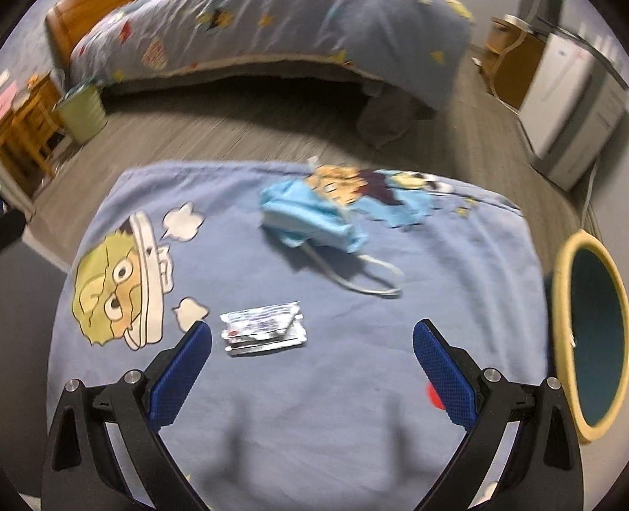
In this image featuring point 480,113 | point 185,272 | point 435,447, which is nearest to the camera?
point 435,447

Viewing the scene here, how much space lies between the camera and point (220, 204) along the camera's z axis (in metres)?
0.222

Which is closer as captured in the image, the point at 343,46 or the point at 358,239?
the point at 358,239

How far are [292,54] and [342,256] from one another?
57.0 cm

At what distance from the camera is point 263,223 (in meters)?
0.213

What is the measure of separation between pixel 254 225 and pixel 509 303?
0.238m

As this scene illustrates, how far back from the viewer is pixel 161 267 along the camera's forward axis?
0.642 ft

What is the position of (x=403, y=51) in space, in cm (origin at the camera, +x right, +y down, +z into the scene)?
(18.3, -41.6, 36.2)

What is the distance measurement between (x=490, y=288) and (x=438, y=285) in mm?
54

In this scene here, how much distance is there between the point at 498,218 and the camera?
20.7 centimetres

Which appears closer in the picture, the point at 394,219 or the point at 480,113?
the point at 394,219

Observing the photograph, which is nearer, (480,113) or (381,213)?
(381,213)

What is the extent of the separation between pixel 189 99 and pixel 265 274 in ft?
3.187

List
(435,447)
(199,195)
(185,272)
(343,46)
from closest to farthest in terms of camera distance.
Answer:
1. (435,447)
2. (185,272)
3. (199,195)
4. (343,46)

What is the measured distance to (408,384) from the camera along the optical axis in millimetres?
154

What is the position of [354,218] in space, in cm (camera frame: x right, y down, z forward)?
(3.5, -3.2, 21.3)

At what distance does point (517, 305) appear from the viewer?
16.8 centimetres

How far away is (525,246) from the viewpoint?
19.3cm

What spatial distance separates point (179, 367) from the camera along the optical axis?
7.6cm

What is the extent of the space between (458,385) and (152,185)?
0.309 metres

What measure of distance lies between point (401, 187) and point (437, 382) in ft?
0.614

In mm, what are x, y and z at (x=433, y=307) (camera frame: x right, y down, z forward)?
(93, 41, 178)

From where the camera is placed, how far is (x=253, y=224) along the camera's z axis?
8.39 inches
